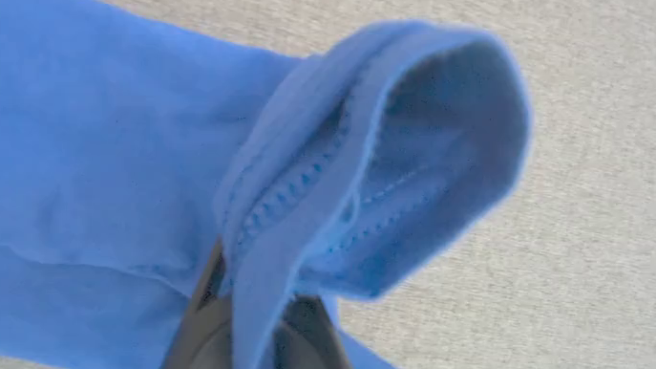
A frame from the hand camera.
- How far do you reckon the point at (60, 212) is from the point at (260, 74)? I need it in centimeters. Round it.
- 9 cm
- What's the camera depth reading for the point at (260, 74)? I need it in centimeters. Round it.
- 17 cm
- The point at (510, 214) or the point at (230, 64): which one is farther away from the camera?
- the point at (510, 214)
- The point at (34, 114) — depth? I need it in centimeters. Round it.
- 15 cm
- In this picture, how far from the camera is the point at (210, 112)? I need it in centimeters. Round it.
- 17 cm
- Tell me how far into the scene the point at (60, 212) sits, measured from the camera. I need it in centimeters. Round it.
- 15 cm
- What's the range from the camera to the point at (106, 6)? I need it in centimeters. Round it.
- 15 cm
